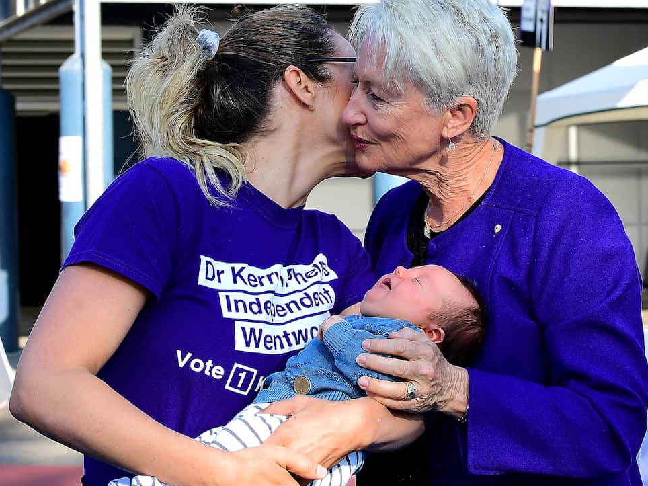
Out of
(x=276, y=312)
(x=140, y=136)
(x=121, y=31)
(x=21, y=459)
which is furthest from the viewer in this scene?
(x=121, y=31)

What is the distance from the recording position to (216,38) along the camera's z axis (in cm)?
214

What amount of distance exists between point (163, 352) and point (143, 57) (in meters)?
0.80

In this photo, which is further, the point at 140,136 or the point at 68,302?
the point at 140,136

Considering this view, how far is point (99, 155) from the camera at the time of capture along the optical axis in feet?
28.0

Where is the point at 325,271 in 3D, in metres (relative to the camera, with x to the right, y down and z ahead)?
(0.00, 0.06, 2.09)

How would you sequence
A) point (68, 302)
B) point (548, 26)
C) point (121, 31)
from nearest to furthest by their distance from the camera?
point (68, 302), point (548, 26), point (121, 31)

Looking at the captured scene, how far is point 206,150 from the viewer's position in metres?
2.02

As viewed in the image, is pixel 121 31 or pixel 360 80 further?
pixel 121 31

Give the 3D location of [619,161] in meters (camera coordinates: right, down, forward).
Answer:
(4.78, -1.32, 15.31)

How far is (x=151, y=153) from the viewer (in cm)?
213

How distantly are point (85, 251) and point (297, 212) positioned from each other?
557 millimetres

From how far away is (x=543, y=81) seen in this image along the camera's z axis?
14.4 metres

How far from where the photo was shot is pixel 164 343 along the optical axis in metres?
1.78

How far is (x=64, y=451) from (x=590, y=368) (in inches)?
216

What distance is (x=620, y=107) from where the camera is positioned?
8156 mm

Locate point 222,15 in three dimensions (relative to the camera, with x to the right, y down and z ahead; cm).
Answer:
(-127, -283, 1191)

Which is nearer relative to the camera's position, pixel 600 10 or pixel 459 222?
pixel 459 222

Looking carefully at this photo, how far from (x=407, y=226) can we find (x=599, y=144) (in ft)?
45.0

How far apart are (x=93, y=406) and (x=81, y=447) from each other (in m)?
0.08

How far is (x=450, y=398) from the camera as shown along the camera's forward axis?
1792mm

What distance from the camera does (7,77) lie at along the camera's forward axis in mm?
14978

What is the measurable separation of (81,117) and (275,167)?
7758 millimetres
